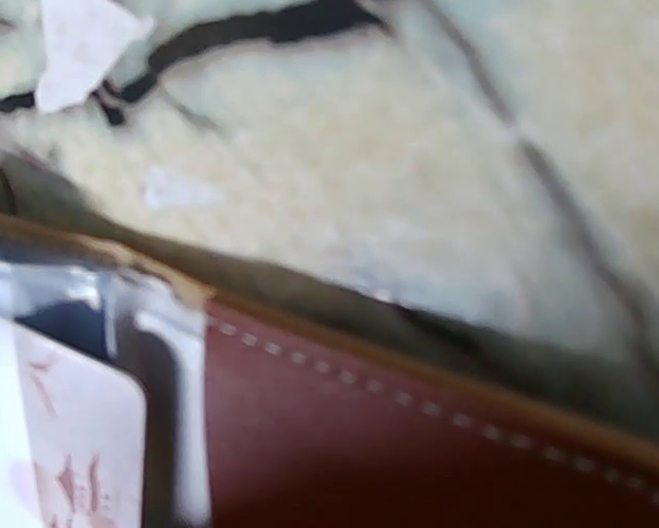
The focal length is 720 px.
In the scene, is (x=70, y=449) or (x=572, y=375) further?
(x=70, y=449)

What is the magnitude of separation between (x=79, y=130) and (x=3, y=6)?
0.080ft

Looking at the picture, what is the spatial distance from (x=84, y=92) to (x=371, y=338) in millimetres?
48

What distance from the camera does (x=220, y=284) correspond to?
80 mm

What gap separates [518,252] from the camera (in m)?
0.058

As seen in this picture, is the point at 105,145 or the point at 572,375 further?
the point at 105,145

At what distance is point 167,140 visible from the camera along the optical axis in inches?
3.08

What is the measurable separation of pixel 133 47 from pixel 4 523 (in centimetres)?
8.2

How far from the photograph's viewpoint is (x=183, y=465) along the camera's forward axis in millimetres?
85

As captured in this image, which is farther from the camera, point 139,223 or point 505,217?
point 139,223

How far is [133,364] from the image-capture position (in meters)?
0.084

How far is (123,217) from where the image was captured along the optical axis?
0.087 m

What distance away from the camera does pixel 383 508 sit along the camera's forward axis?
6.7 centimetres

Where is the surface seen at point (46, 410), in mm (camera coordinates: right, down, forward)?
(-37, 20, 88)

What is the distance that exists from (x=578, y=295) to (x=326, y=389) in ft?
0.085

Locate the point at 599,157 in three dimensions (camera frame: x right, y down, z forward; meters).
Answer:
(0.021, -0.008, 0.052)

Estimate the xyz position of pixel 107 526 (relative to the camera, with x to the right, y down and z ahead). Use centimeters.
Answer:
(-2.9, 3.7, 9.0)

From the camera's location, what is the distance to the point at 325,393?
2.69 inches

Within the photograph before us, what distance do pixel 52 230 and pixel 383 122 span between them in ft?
0.181

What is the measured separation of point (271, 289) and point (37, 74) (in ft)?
0.151

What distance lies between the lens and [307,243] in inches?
2.79
